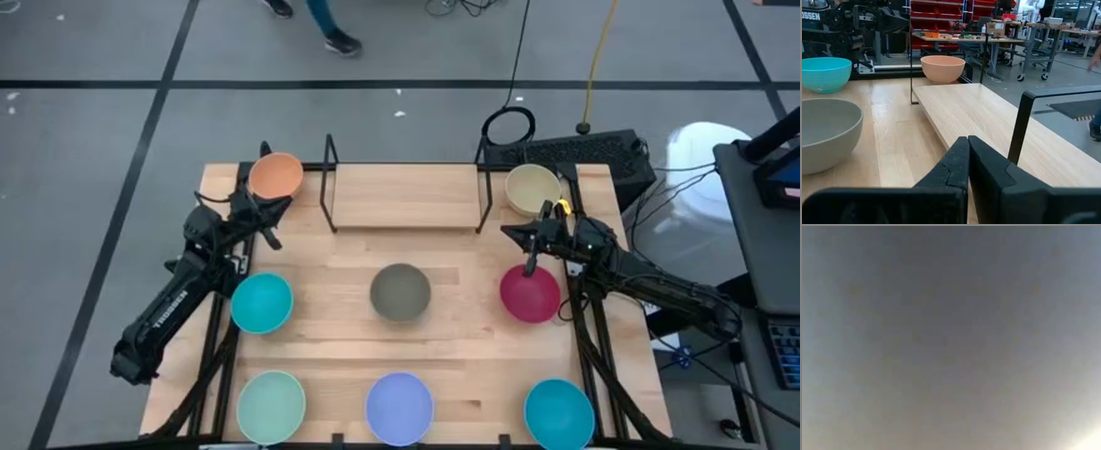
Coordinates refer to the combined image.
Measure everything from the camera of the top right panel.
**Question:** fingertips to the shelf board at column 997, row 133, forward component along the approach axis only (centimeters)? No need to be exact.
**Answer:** Roughly 22 centimetres ahead of the tips.

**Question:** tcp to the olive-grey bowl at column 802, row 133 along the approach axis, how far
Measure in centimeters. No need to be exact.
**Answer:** Approx. 21 centimetres.

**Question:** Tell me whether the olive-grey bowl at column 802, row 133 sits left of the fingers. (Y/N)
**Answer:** Y

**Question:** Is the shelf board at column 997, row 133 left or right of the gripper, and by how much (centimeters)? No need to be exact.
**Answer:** Should be 8 centimetres right.

